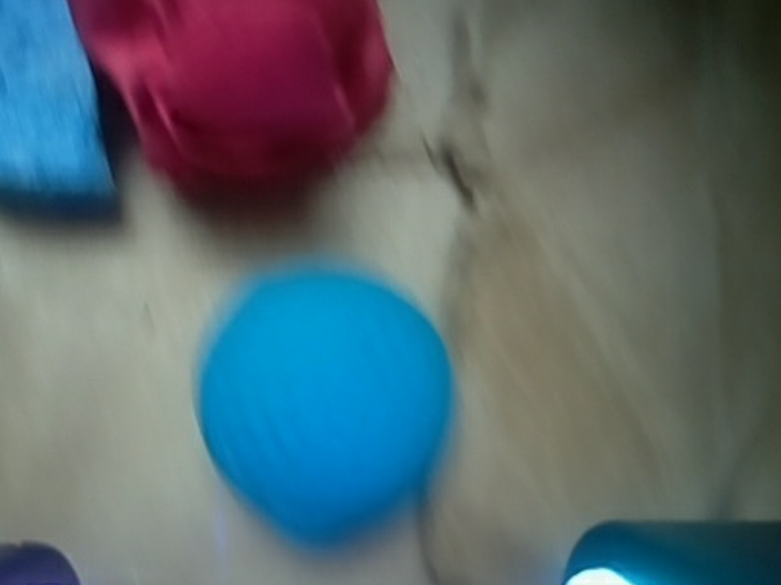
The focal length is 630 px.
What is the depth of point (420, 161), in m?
0.124
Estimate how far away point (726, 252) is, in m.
0.119
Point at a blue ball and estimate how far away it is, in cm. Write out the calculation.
Position in the image: (326, 397)
Endpoints: (249, 506), (401, 293)
Apparent size = √((401 - 249)² + (506 - 293)²) = 262 px
Real size ≈ 3.8 cm
Distance = focal length · real size / apparent size = 630 · 3.8 / 262 = 9.1 cm
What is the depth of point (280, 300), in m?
0.089
